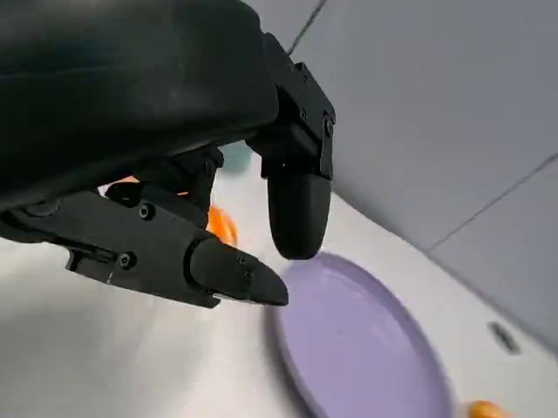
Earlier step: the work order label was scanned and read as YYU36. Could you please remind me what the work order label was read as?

YYU36

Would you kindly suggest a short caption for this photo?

Black robot gripper near a purple plate

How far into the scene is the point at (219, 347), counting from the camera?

about 23.1 centimeters

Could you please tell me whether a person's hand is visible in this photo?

No, there isn't a person's hand in view.

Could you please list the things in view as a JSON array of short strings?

["black robot gripper", "purple plate", "orange object behind the gripper", "teal object partly hidden by the gripper", "yellow-orange object at the bottom right", "small dark object on the right", "white surface", "grey panelled wall"]

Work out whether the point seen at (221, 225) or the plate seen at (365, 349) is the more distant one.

the plate

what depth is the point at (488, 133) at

about 45.6 centimeters

